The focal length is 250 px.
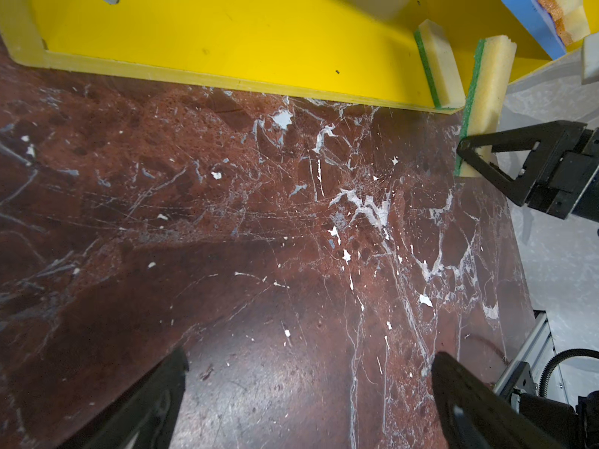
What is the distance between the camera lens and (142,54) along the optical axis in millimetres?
146

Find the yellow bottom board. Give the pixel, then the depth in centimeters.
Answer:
(222,47), 17.6 centimeters

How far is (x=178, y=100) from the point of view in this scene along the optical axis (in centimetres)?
16.5

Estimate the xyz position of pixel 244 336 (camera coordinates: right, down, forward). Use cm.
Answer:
(-3.5, 6.7, 16.4)

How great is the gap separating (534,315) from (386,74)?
0.606m

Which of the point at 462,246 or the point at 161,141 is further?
the point at 462,246

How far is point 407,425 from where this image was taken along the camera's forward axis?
23.7cm

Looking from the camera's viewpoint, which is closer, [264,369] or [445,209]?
[264,369]

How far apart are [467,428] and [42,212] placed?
0.616ft

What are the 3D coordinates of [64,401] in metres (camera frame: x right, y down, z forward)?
(-0.104, 0.073, 0.115)

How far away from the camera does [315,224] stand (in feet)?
0.700

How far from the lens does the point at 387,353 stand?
9.36 inches

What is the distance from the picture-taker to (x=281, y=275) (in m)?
0.187

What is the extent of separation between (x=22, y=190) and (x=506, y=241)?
25.90 inches

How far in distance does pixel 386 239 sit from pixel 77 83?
0.261 m

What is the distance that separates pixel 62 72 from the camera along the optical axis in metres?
0.134

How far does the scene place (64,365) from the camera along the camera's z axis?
0.383ft

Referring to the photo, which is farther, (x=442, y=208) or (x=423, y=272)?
(x=442, y=208)
